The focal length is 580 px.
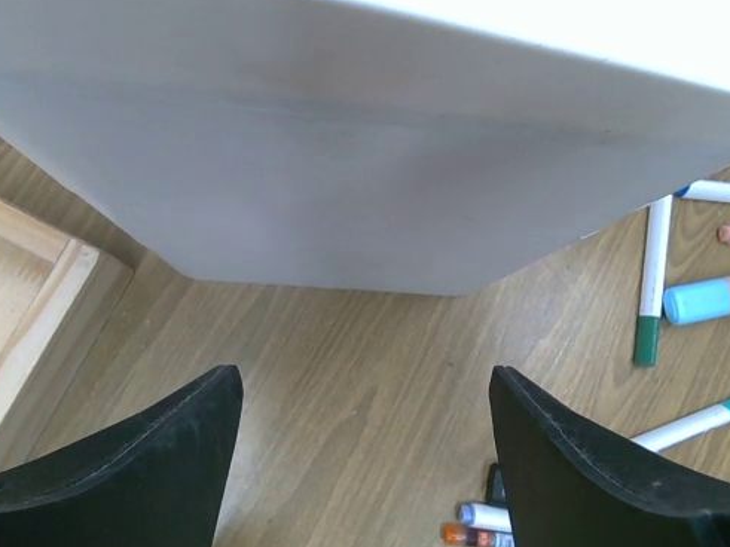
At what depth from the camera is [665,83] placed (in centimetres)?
9.4

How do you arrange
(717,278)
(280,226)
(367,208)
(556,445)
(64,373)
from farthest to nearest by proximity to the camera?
(717,278), (64,373), (280,226), (367,208), (556,445)

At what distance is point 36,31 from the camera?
9.4 cm

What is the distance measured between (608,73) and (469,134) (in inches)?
1.22

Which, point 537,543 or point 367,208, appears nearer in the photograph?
point 537,543

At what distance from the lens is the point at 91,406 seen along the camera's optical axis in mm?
318

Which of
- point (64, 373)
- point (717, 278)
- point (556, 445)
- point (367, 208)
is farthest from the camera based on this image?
point (717, 278)

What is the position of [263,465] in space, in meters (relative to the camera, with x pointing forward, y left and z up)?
(0.321, 0.056, -0.107)

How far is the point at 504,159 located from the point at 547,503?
7.2cm

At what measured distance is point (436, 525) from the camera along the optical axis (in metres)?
0.323

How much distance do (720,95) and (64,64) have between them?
0.111m

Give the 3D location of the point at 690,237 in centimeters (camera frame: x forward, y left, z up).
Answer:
(36.6, -21.0, 2.4)

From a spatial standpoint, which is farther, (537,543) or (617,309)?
(617,309)

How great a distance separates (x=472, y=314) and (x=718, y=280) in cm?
15.5

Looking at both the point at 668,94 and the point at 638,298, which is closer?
the point at 668,94

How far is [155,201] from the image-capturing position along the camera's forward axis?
0.181 meters

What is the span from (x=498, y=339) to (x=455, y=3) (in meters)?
0.280

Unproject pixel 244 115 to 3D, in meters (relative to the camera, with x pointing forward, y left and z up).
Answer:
(0.117, 0.024, 0.031)

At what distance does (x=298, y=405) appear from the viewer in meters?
0.328

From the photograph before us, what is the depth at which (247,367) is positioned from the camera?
32.9cm

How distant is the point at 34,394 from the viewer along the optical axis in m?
0.283

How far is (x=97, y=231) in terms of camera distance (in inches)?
13.16

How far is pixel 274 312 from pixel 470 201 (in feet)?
0.650
